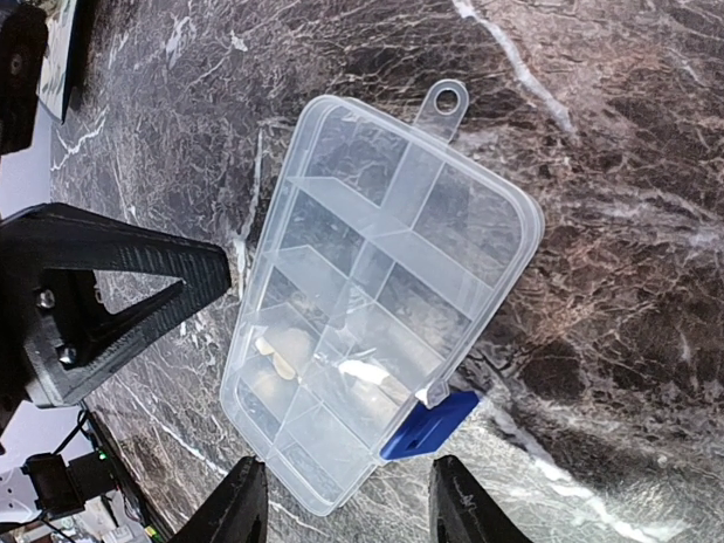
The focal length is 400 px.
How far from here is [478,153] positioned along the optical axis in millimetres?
93

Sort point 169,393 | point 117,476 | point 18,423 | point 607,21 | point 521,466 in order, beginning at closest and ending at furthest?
point 607,21
point 521,466
point 169,393
point 117,476
point 18,423

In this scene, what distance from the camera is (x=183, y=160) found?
0.18m

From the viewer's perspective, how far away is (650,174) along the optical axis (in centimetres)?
6.9

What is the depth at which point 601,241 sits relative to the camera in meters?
0.08

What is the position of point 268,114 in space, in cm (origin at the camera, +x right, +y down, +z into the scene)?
(-3.3, -5.7, 13.5)

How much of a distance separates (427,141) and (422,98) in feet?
0.05

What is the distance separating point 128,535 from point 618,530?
83.2 cm

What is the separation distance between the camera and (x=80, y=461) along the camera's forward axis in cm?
41.2

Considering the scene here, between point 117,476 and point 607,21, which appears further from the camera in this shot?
point 117,476

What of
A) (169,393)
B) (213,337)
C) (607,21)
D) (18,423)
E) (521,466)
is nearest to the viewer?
(607,21)

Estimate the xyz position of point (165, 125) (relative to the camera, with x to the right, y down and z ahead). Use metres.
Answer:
(-0.103, -0.077, 0.184)

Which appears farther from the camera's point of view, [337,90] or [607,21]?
[337,90]

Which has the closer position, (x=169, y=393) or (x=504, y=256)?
(x=504, y=256)

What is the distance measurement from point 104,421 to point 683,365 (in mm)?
584

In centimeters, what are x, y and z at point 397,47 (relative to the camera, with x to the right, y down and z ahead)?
(1.0, -6.2, 9.9)

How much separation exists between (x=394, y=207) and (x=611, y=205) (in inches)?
2.05

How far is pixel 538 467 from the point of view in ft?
0.31

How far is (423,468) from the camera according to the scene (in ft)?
0.39

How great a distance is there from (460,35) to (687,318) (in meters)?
0.09

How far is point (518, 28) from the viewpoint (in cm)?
7.9

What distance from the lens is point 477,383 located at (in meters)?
0.10

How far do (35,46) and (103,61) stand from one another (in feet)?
0.65
